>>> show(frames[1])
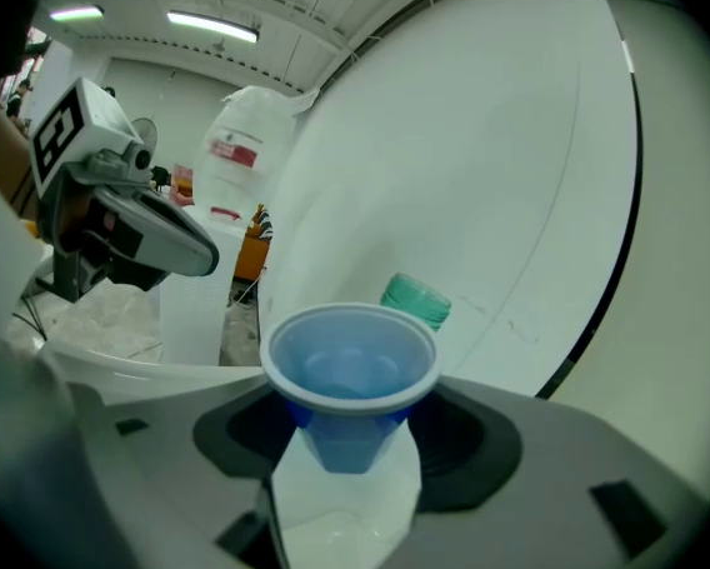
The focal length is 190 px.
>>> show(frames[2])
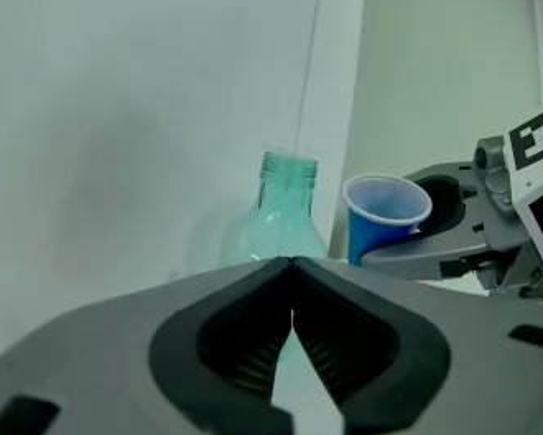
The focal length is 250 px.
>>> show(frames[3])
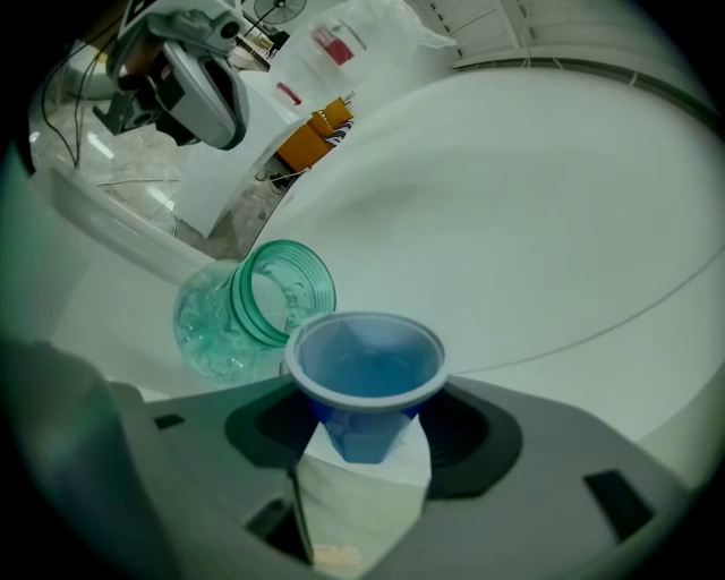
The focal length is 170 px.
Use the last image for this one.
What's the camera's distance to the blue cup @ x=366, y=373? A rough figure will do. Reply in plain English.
I'd estimate 0.11 meters.
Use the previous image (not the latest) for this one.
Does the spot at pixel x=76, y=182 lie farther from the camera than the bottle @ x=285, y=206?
yes
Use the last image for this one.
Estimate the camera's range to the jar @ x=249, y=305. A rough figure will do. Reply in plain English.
I'd estimate 0.08 meters.
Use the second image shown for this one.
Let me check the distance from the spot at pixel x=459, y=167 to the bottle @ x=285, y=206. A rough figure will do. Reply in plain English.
My estimate is 0.18 meters.
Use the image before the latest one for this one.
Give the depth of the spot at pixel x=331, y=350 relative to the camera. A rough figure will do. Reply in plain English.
The spot at pixel x=331, y=350 sits about 0.10 meters away.
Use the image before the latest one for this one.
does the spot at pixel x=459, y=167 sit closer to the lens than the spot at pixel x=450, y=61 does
yes
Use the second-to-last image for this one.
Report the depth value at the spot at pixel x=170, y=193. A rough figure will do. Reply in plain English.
It's 0.36 meters away.
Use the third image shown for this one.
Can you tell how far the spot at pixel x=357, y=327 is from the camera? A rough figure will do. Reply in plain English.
Depth: 0.11 meters.
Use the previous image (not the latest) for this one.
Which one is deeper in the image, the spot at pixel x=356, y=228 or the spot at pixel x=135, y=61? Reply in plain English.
The more distant is the spot at pixel x=135, y=61.
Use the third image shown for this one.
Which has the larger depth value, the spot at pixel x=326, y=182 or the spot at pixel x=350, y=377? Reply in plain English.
The spot at pixel x=326, y=182, it's more distant.
